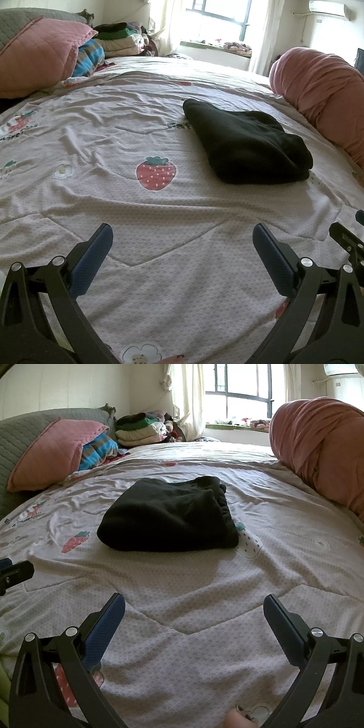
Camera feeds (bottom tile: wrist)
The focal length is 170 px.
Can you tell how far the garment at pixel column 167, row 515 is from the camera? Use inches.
Approximately 8.8 inches.
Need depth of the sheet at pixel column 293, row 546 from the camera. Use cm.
Roughly 21.9 centimeters from the viewpoint.
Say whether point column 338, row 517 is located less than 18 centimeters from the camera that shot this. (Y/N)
N.
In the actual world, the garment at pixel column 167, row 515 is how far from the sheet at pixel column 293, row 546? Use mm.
Around 190 millimeters.
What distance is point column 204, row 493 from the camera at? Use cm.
The depth is 23.3 centimeters.
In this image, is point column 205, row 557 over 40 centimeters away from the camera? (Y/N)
N.
